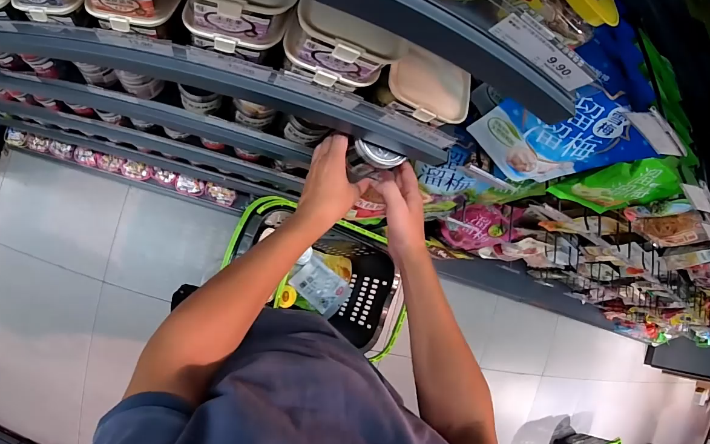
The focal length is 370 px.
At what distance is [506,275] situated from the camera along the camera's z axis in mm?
1647

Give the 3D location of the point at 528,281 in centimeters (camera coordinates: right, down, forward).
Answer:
(88.6, 28.6, 172.7)

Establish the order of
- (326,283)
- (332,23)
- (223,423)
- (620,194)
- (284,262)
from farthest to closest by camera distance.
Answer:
(326,283)
(620,194)
(284,262)
(332,23)
(223,423)

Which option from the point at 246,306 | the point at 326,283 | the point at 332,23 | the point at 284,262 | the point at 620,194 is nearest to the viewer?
the point at 332,23

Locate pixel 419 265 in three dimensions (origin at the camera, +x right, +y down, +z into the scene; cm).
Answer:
(8.4, 5.5, 48.0)

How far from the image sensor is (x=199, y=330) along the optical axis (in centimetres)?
31.5

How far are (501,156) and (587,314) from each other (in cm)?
214.2

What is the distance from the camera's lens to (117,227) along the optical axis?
3.901ft

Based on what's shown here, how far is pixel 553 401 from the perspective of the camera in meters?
2.023

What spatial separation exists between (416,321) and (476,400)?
0.423ft

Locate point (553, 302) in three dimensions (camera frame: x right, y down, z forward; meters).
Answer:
(1.139, 0.427, 1.858)

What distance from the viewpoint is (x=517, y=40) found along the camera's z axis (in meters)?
0.250

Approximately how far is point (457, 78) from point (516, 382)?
191.9 centimetres

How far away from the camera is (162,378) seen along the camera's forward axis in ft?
0.875

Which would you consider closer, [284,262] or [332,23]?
[332,23]

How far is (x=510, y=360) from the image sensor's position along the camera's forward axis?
1.802 meters

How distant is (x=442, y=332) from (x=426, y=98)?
280mm

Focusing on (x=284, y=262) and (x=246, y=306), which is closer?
(x=246, y=306)

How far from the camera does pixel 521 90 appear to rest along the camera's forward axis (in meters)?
0.286

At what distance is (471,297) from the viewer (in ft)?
5.609

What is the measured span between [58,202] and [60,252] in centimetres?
20.3

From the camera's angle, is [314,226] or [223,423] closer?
[223,423]

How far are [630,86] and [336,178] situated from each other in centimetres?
40.5
